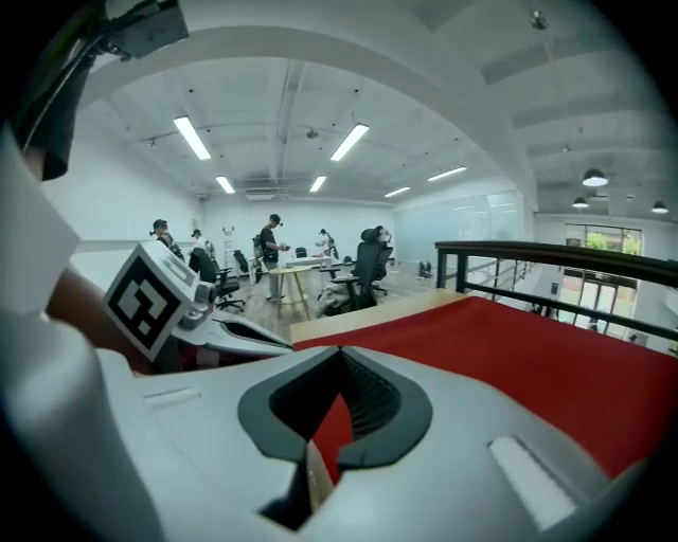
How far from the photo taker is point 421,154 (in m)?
3.873

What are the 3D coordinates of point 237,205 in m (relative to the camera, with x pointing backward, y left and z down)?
(-5.282, 3.939, -2.400)

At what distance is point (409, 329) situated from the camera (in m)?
0.470

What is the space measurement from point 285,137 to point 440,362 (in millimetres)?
4443

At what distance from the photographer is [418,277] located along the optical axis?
4.123 metres

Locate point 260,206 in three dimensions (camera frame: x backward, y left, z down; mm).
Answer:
(-5511, 3082, -2352)

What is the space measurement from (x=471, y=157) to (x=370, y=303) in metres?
5.462

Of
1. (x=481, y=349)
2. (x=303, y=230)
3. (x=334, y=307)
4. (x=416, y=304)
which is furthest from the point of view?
(x=303, y=230)

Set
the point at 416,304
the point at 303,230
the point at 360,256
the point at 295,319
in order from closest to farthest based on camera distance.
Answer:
the point at 416,304
the point at 360,256
the point at 295,319
the point at 303,230

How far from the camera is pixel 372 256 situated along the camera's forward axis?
1510 mm

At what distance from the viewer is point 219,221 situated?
513.2 cm

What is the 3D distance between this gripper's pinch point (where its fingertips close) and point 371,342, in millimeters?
368

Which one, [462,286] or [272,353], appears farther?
[462,286]

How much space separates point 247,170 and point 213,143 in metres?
1.619

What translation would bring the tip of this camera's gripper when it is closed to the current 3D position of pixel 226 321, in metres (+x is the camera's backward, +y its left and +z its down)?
(-0.061, 0.134, 0.012)

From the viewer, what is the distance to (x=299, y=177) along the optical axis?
525.0cm

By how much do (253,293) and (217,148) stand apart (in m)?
3.723

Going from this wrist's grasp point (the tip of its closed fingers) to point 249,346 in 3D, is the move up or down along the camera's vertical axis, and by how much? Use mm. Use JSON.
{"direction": "down", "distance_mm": 26}

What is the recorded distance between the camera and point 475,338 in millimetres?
366

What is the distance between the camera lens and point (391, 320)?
0.544m

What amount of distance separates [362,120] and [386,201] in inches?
164.59

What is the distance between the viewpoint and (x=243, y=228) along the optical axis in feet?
17.706

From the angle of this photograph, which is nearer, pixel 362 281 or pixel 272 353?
pixel 272 353

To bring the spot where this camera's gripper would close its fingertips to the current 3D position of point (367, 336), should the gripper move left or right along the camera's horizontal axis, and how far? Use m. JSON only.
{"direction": "right", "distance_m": 0.085}

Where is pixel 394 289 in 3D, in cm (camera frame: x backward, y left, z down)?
(-340.3, -117.0, 45.7)

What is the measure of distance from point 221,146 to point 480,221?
7.286m

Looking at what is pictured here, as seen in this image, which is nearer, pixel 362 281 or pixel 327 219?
pixel 362 281
